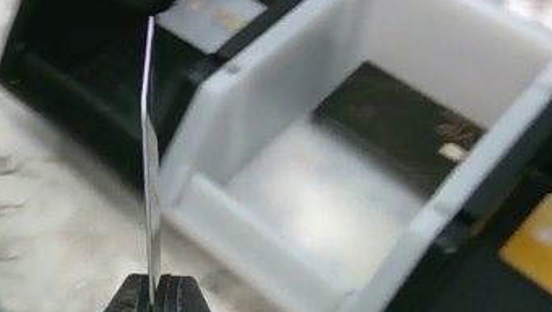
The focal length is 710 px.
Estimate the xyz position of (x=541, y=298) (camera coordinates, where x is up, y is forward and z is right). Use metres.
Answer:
(-0.070, 0.357, 0.128)

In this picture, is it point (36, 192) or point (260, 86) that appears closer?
point (260, 86)

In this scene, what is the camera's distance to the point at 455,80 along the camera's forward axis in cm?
40.0

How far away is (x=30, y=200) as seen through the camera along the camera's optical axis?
1.202 feet

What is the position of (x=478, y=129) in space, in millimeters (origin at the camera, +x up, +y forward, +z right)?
(14, 404, 109)

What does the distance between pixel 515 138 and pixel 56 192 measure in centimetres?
22.9

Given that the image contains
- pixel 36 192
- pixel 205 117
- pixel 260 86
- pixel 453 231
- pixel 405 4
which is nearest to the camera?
pixel 453 231

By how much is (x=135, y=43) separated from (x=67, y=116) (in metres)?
0.10

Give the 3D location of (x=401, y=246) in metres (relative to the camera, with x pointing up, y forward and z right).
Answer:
(-0.036, 0.288, 0.049)

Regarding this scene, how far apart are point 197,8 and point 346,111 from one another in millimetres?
125

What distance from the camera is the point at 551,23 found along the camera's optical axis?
0.49m

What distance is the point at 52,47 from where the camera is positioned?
0.39 metres

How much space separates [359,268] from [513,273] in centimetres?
7.7

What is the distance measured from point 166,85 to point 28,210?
113mm

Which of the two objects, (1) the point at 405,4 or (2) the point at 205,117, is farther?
(1) the point at 405,4

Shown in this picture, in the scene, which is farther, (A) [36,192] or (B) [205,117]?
(A) [36,192]

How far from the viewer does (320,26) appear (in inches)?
14.39

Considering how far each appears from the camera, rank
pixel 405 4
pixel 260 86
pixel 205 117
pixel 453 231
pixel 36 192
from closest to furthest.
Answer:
pixel 453 231
pixel 205 117
pixel 260 86
pixel 36 192
pixel 405 4

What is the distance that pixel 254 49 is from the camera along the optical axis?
1.104 feet

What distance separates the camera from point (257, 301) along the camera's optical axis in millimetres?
344

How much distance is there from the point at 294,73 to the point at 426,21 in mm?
79

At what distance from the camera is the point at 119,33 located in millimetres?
431

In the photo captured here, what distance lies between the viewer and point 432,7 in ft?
1.26
